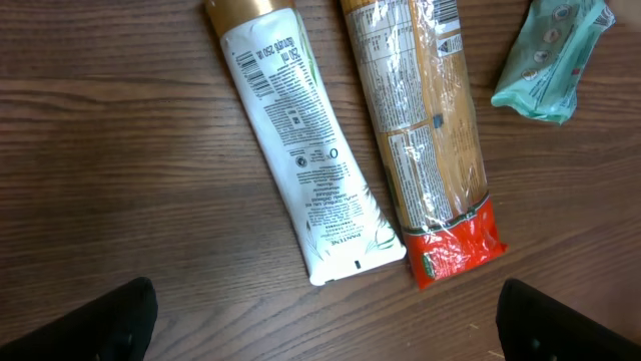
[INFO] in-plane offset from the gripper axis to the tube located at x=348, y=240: 1.8cm to the right / 6.3cm down
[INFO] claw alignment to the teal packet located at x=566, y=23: 19.7cm to the right / 7.2cm up
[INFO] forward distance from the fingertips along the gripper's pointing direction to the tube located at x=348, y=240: 11.4cm
